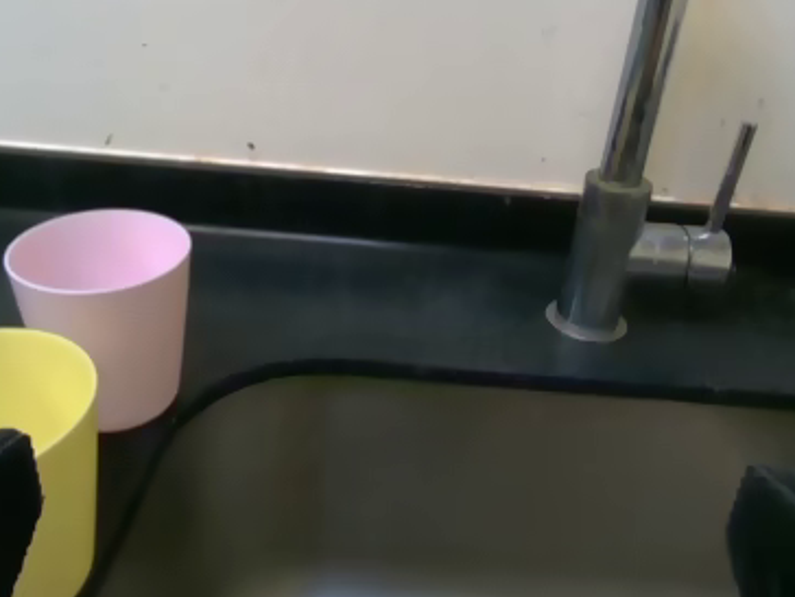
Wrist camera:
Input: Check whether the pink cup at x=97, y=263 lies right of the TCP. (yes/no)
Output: No
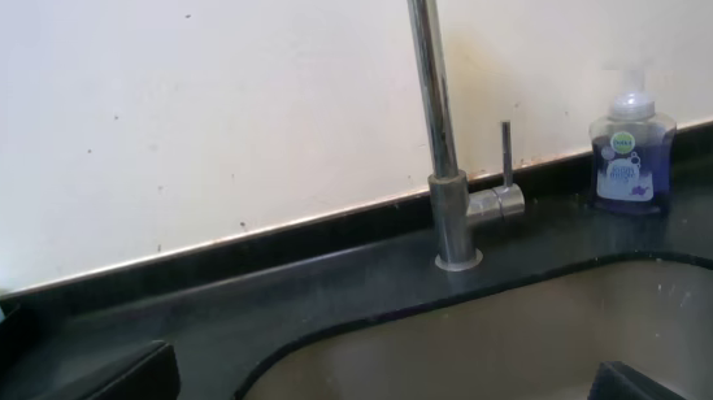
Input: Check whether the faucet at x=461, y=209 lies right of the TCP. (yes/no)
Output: Yes
